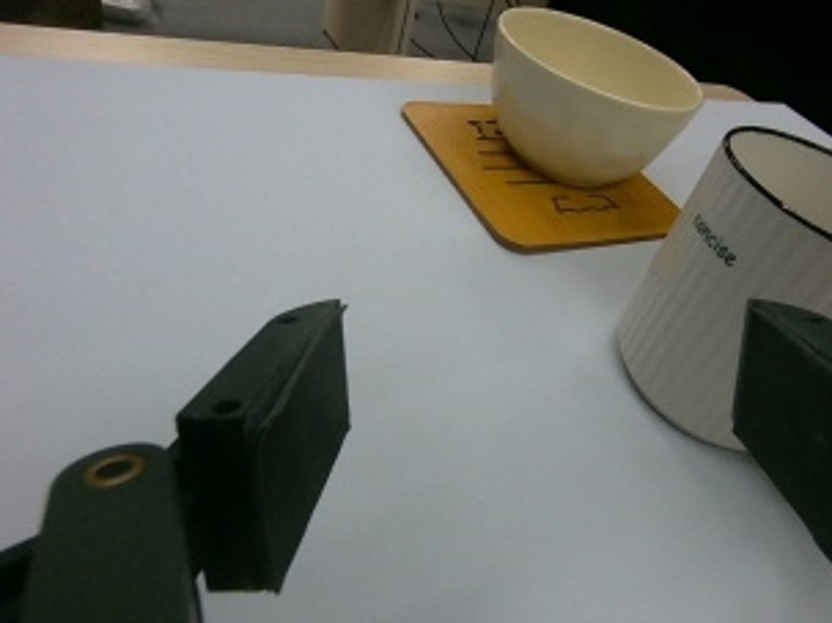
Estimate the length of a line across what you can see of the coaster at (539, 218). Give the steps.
Physical size: about 12.9 cm
Edge pixels: (424, 142), (639, 240)
Size in the image = sqrt((639 - 424)^2 + (240 - 142)^2) = 236 px
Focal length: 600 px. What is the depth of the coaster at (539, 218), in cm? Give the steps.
Depth = focal length * physical size / size in the image = 600 * 12.9 / 236 = 32.8 cm
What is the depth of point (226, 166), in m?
0.265
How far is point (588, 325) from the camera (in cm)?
25.9
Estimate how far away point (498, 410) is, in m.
0.209
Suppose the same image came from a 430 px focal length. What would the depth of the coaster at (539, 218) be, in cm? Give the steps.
Depth = focal length * physical size / size in the image = 430 * 12.9 / 236 = 23.5 cm
